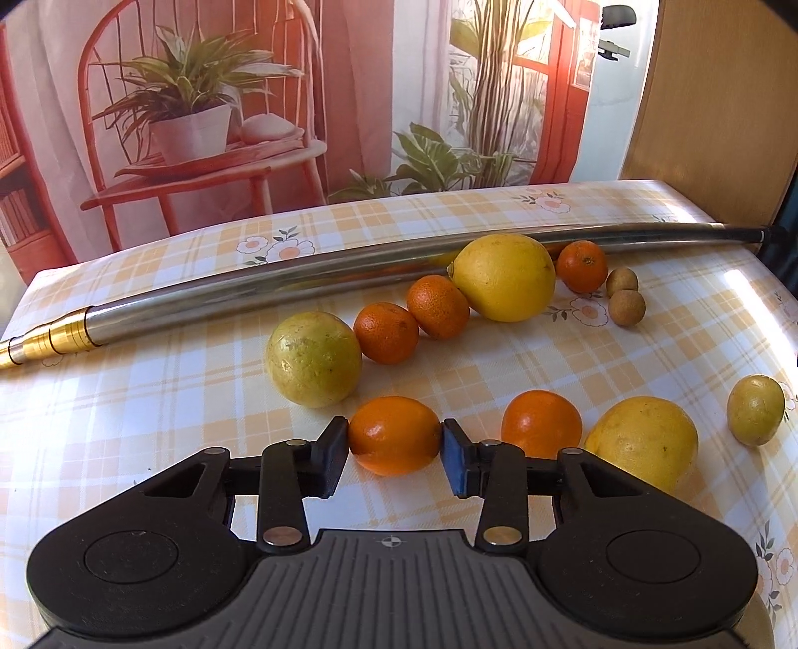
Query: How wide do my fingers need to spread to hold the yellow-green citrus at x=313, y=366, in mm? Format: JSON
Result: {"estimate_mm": 47}
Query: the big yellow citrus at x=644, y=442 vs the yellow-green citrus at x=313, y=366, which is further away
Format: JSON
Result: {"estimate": "yellow-green citrus"}
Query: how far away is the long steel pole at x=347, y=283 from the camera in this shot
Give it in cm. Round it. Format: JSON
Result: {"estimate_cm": 24}
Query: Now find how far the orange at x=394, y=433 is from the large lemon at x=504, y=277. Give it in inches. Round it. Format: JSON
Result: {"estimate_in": 4}
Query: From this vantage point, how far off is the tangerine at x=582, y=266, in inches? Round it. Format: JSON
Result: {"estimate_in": 9}
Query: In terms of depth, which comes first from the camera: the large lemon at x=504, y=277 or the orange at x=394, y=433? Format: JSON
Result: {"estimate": "orange"}
